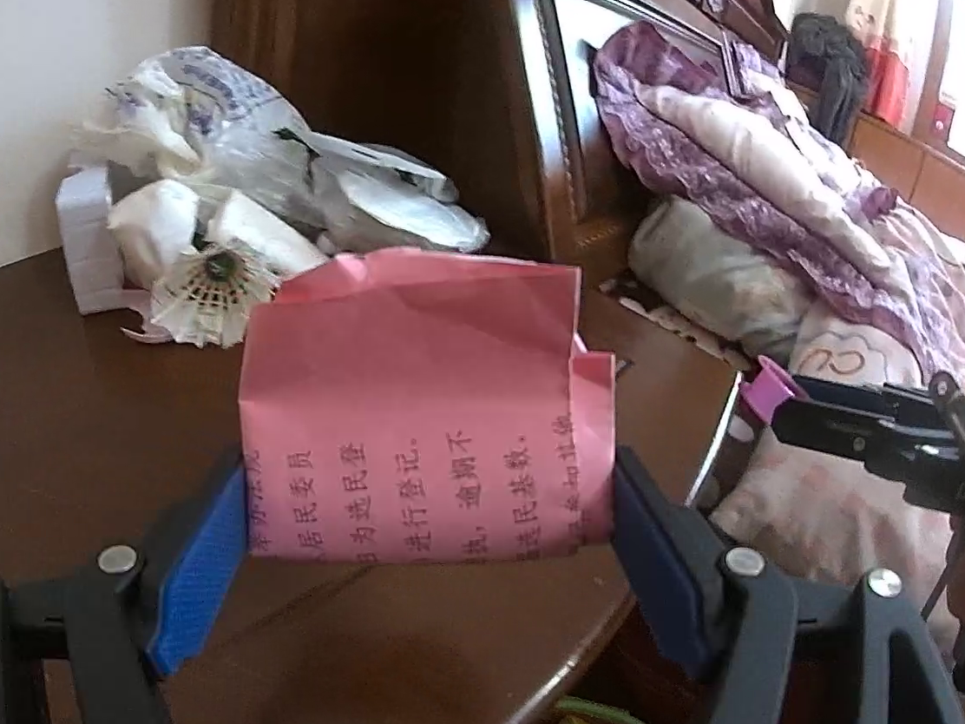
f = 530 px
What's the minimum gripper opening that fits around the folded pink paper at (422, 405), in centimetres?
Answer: about 7.7cm
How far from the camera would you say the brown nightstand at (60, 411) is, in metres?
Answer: about 0.201m
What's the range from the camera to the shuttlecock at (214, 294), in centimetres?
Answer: about 26.8cm
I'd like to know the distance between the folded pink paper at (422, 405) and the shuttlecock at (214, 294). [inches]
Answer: about 7.9in
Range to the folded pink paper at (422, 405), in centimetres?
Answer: about 10.4cm
